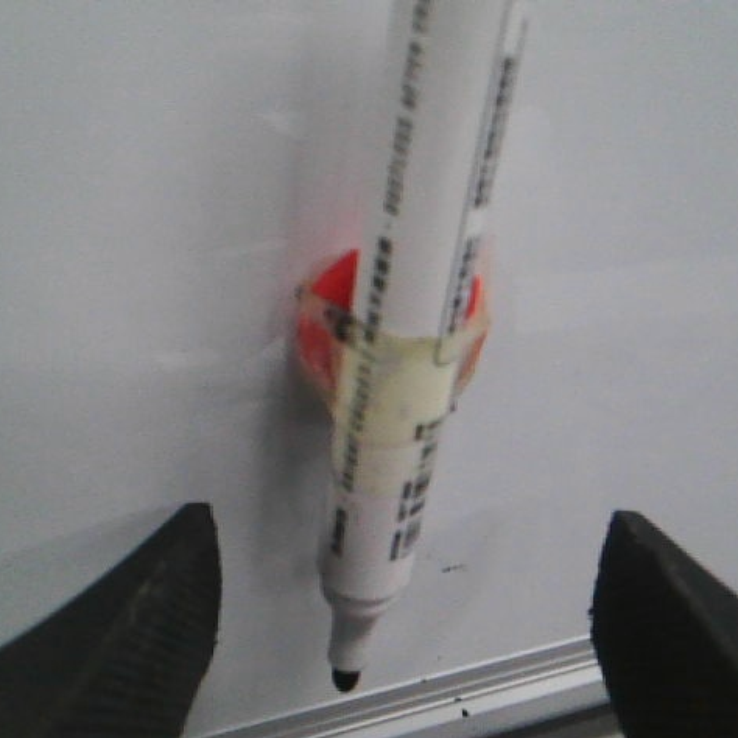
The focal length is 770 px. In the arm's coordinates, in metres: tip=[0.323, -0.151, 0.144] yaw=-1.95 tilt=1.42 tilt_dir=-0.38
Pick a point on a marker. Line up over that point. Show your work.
Marker: at (452, 63)
Spot straight below the gripper: (410, 560)
Offset right in the image: about 0.001 m
Offset up in the image: about -0.001 m
Image right, in the arm's axes = (cos(yaw), sin(yaw)) = (cos(-1.95), sin(-1.95)) = (-0.370, -0.929)
Image up, in the arm's axes = (-sin(yaw), cos(yaw)) = (0.929, -0.370)
Move = offset right * image right + offset up * image up = 0.001 * (-0.370, -0.929) + (-0.001) * (0.929, -0.370) = (-0.001, -0.001) m
Target = tip + move = (0.323, -0.151) + (-0.001, -0.001) = (0.322, -0.152) m
Distance to move = sqrt((-0.001)^2 + (-0.001)^2) = 0.001 m
Lined up before the move (within 0.02 m)? 0.001 < 0.02, so yes
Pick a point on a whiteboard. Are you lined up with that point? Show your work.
Whiteboard: at (137, 172)
Spot straight below the gripper: (410, 560)
Offset right in the image: about -0.038 m
Offset up in the image: about 0.015 m
Image right, in the arm's axes = (cos(yaw), sin(yaw)) = (cos(-1.95), sin(-1.95)) = (-0.370, -0.929)
Image up, in the arm's axes = (-sin(yaw), cos(yaw)) = (0.929, -0.370)
Move = offset right * image right + offset up * image up = -0.038 * (-0.370, -0.929) + 0.015 * (0.929, -0.370) = (0.028, 0.030) m
Target = tip + move = (0.323, -0.151) + (0.028, 0.030) = (0.351, -0.121) m
Distance to move = sqrt(0.028^2 + 0.030^2) = 0.041 m
Lined up (within 0.02 m)? 0.041 >= 0.02, so no
